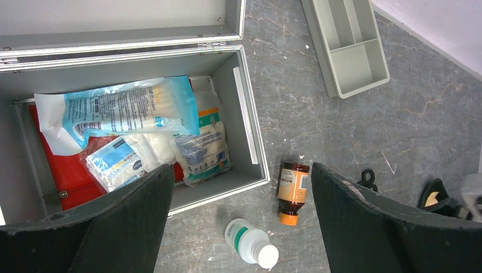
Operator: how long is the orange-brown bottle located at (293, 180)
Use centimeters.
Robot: 9.8
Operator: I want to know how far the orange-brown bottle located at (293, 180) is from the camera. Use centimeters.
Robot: 38.8
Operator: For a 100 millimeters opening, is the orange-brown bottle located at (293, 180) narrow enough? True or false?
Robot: True
